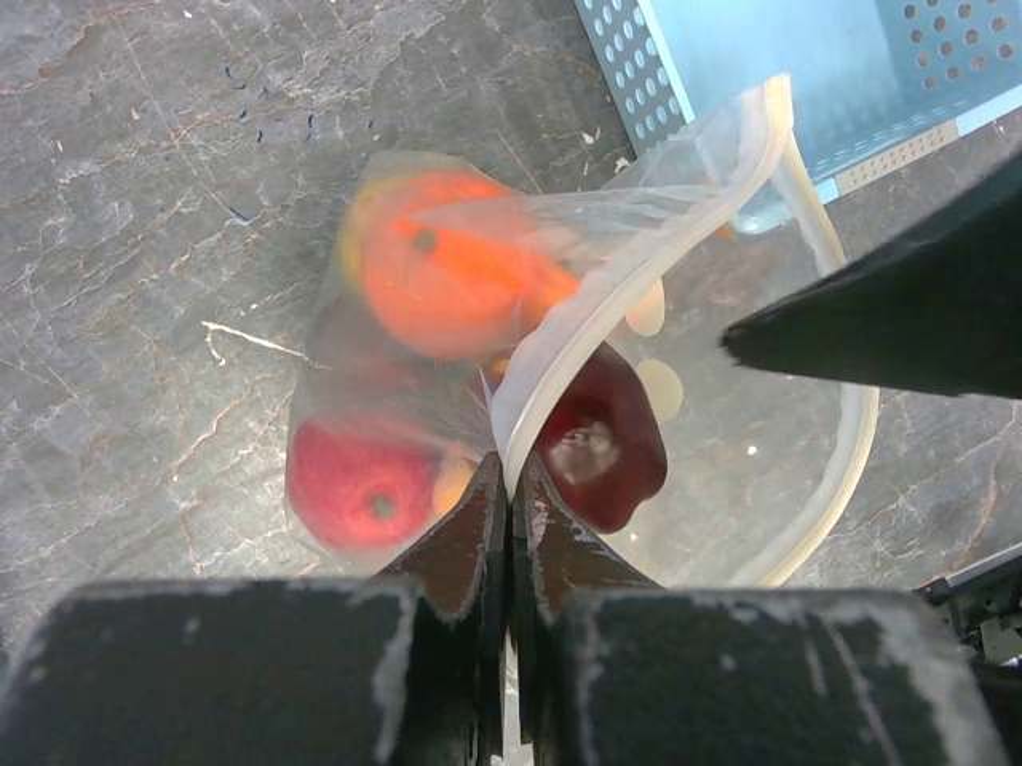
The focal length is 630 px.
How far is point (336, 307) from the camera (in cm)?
34.6
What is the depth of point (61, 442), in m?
0.325
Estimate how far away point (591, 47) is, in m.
0.362
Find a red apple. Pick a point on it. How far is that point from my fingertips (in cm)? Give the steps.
Where the fingertips would meet: pixel (510, 462), depth ≈ 14.9 cm
Red apple: pixel (360, 490), depth ≈ 29.2 cm
Ahead = object depth - fingertip depth = 29.2 - 14.9 = 14.3 cm
Right of the fingertips ≈ -7.3 cm
Down from the fingertips ≈ 3.2 cm
Total distance = sqrt(ahead^2 + right^2 + down^2) = sqrt(14.3^2 + (-7.3)^2 + 3.2^2) = 16.4 cm
